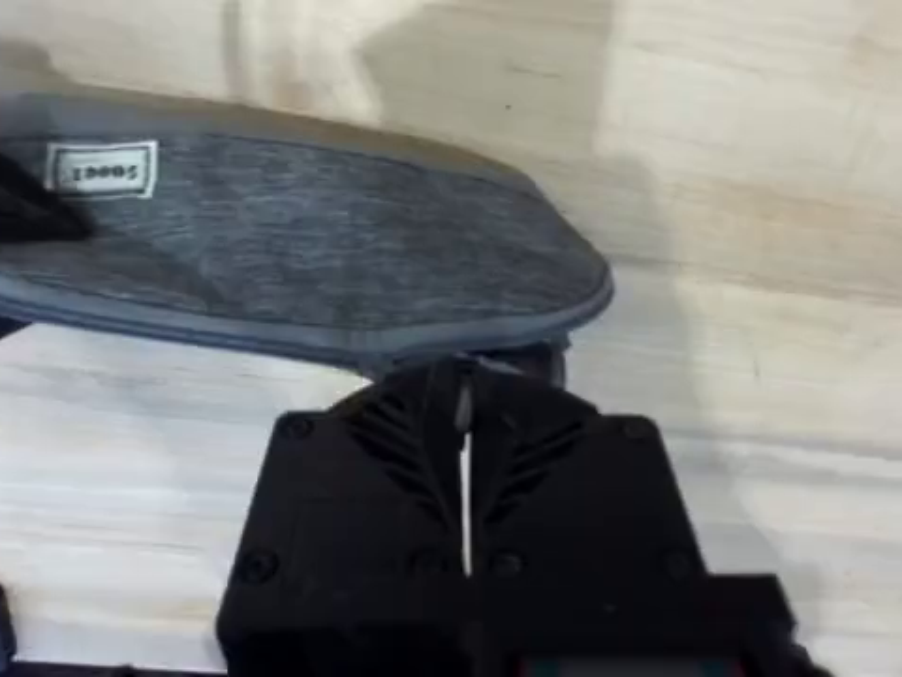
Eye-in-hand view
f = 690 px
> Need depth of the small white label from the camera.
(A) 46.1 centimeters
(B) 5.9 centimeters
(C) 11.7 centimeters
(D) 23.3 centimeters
(D) 23.3 centimeters
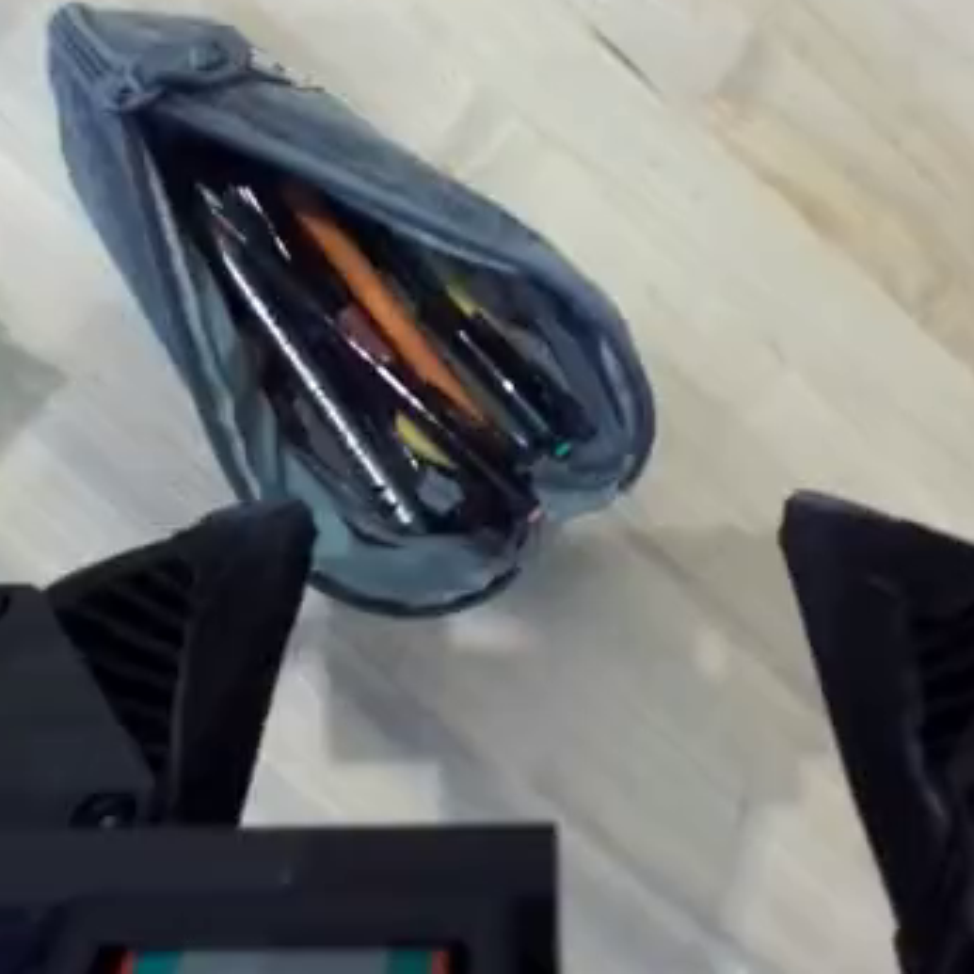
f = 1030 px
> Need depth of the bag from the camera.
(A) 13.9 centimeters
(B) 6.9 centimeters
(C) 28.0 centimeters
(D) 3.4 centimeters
(C) 28.0 centimeters
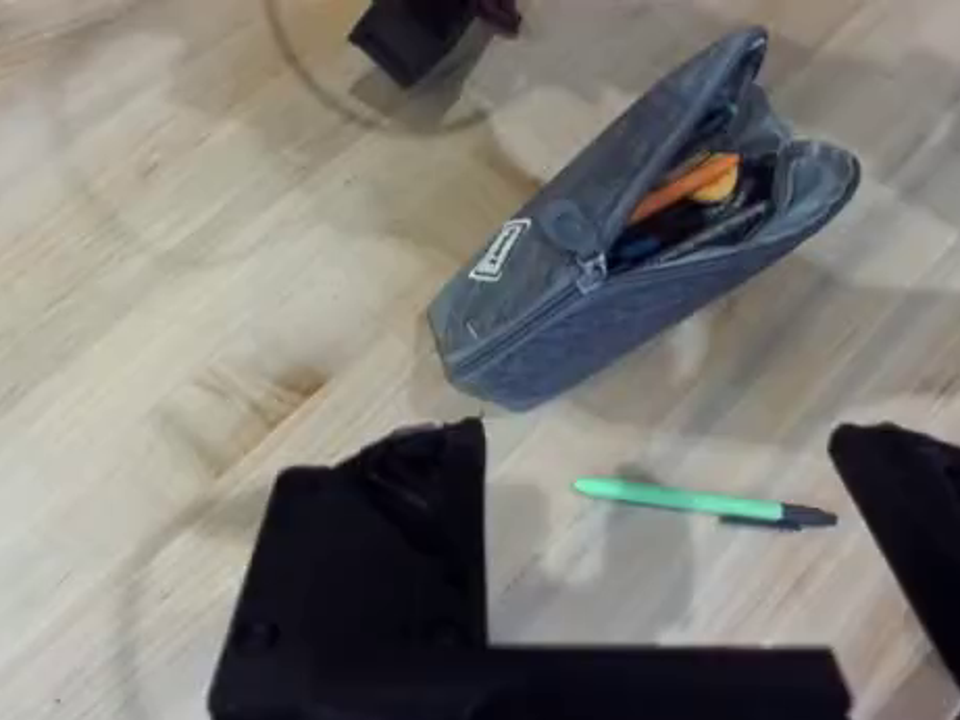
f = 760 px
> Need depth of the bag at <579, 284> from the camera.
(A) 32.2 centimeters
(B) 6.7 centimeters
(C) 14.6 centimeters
(A) 32.2 centimeters
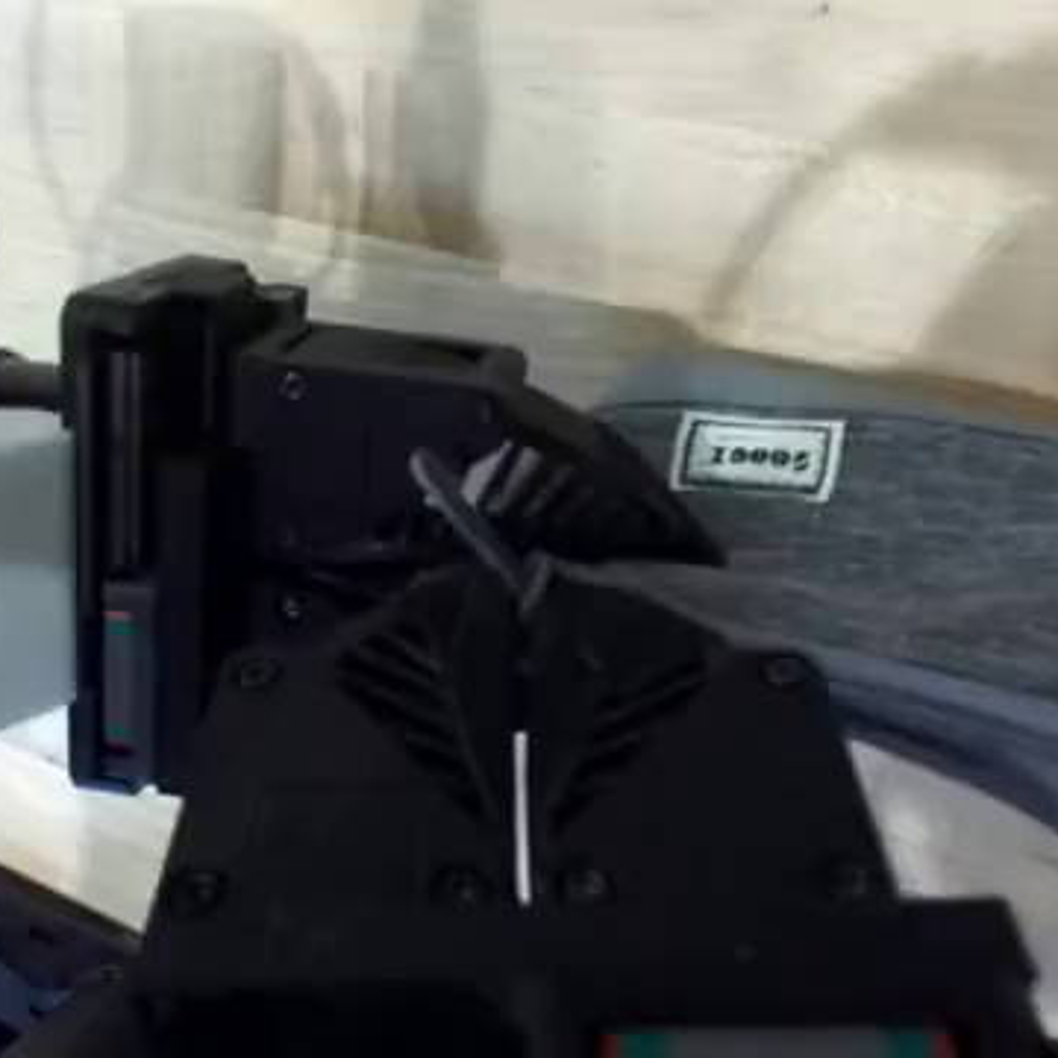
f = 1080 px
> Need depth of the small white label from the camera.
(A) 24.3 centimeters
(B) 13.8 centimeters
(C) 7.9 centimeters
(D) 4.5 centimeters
(A) 24.3 centimeters
